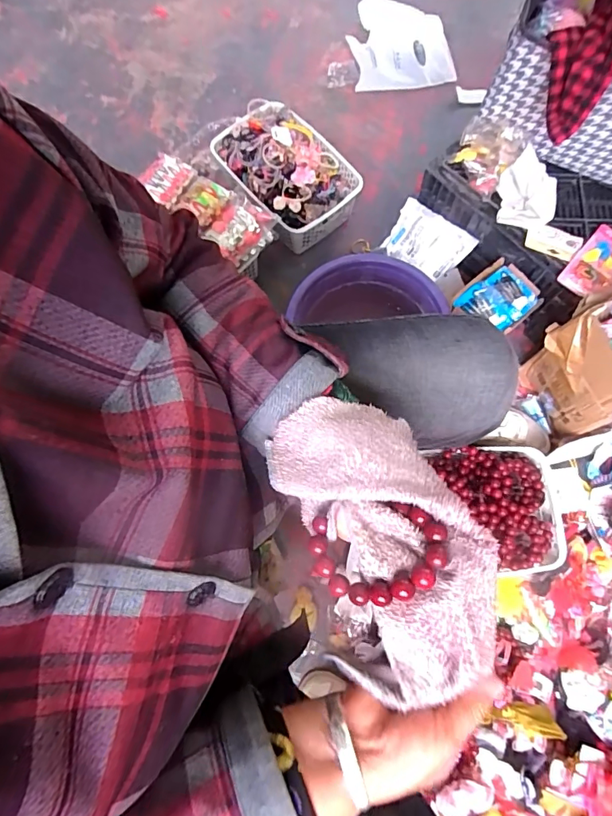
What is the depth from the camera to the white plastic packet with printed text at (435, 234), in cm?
84.8
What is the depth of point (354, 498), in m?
0.27
